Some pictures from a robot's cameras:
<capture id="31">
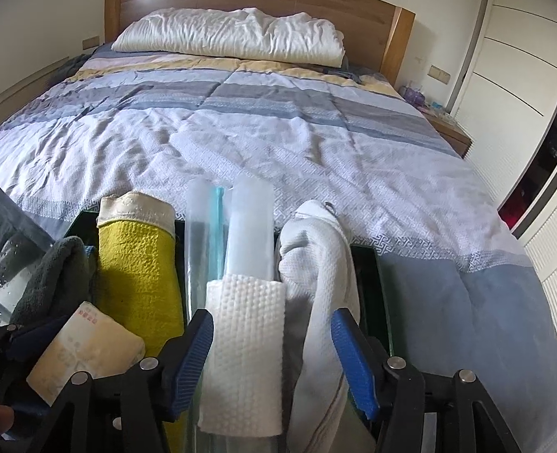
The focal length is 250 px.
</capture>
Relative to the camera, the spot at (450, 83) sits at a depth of 1.22 m.
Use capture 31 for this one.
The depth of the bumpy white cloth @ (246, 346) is 0.14 m.
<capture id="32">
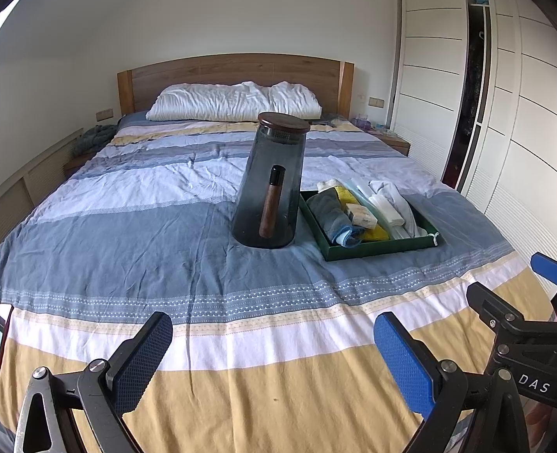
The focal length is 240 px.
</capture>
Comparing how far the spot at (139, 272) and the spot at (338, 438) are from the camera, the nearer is the spot at (338, 438).
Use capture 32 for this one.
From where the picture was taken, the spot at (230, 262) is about 0.41 m away.
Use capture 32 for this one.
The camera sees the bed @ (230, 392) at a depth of 0.23 m.
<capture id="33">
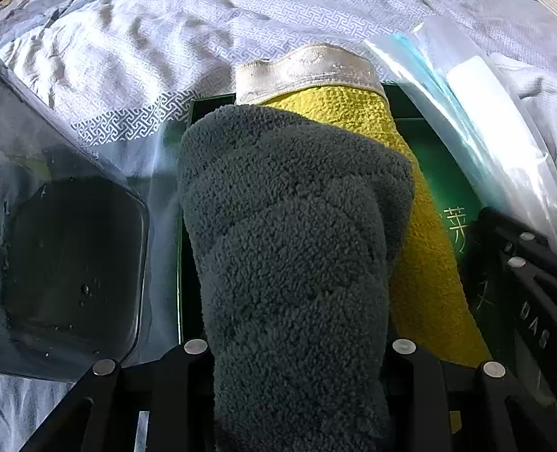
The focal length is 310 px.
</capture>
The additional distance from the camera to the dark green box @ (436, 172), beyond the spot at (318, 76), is 0.03 m.
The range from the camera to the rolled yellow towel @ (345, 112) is 0.13 m.
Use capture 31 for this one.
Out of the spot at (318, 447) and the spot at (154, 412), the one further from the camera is the spot at (318, 447).
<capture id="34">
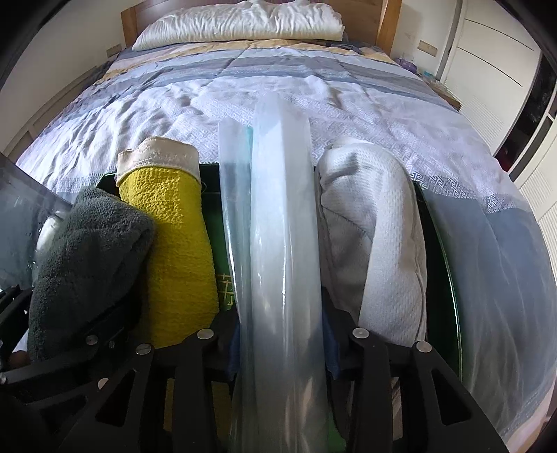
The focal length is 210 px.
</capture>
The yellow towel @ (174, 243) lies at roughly 0.11 m from the camera.
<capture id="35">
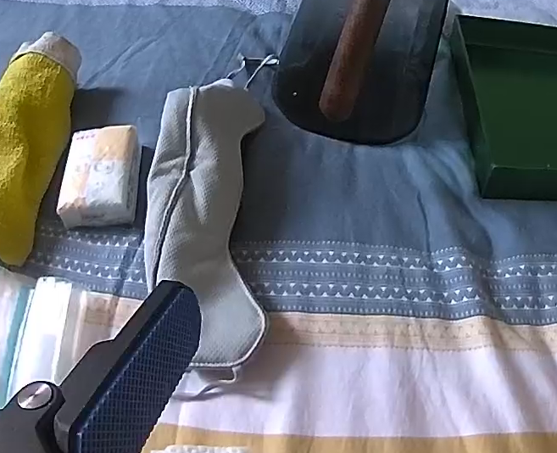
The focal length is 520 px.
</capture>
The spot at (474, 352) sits 0.33 m from the camera.
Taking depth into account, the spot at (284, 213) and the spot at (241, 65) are 0.19 m apart.
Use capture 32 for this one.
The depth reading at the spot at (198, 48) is 1.34 m.
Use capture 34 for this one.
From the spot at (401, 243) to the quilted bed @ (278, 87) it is 0.34 m.
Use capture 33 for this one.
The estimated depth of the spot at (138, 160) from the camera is 0.19 m.
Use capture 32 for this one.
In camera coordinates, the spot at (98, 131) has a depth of 1.40 m.
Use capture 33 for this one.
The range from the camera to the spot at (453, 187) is 0.17 m.
